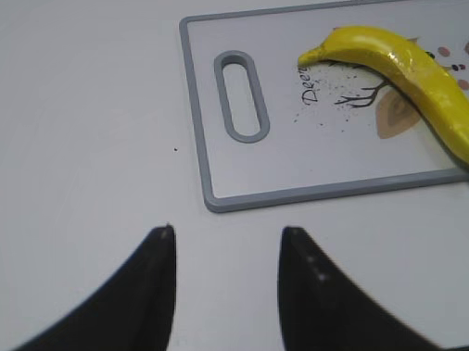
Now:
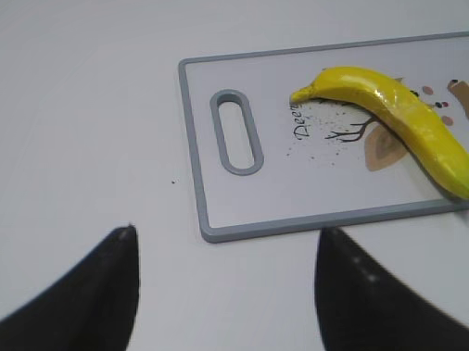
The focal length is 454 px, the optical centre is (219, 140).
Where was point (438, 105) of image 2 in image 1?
[455, 67]
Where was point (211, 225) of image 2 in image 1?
[216, 195]
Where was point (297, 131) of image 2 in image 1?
[305, 96]
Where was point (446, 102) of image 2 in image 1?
[463, 64]
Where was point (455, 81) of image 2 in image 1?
out of view
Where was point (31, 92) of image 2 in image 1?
[26, 52]
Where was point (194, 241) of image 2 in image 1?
[198, 212]
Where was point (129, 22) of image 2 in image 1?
out of view
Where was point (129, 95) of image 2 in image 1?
[128, 56]
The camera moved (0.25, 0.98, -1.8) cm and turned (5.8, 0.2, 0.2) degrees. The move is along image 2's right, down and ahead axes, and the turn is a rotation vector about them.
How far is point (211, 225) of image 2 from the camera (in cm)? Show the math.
Same point in image 1: (216, 195)
Lens distortion: small
Corrected for the turn = (216, 195) rotated by (-5.8, -0.2, -0.2) degrees = (215, 242)
Disparity in y = 242 − 225 = 17 px
Pixels from centre = 242 − 140 = 102 px
Depth = (focal length × move down − pixels from centre × move ahead) / disparity = (454 × 0.98 − 102 × (-1.8)) / 17 = (444.92 − (-183.6)) / 17 = 628.52 / 17 = 37.0 cm
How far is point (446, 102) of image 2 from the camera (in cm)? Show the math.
Same point in image 1: (463, 64)
Lens distortion: small
Corrected for the turn = (463, 64) rotated by (-5.8, -0.2, -0.2) degrees = (458, 110)
Disparity in x = 458 − 446 = 12 px
Pixels from centre = 458 − 219 = 239 px
Depth = (focal length × move right − pixels from centre × move ahead) / disparity = (454 × 0.25 − 239 × (-1.8)) / 12 = (113.5 − (-430.2)) / 12 = 543.7 / 12 = 45.3 cm
